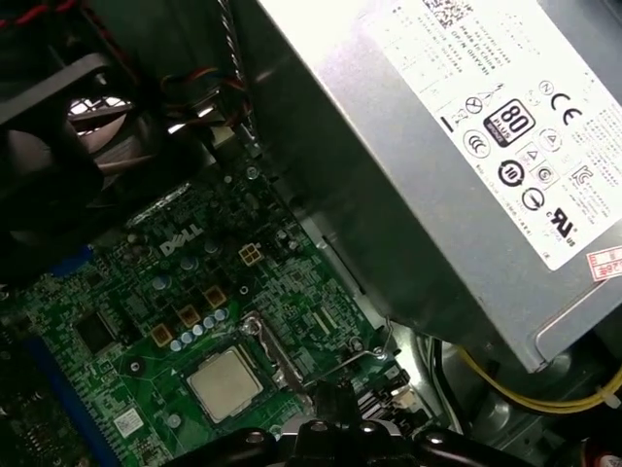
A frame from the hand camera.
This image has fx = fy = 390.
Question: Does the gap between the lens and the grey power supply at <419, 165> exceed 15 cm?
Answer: No

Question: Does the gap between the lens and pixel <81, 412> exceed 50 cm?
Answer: No

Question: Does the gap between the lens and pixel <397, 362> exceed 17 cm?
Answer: Yes

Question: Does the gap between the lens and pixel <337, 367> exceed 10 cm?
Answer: Yes

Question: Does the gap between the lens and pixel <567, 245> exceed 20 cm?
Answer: No

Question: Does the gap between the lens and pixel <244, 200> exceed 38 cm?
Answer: No

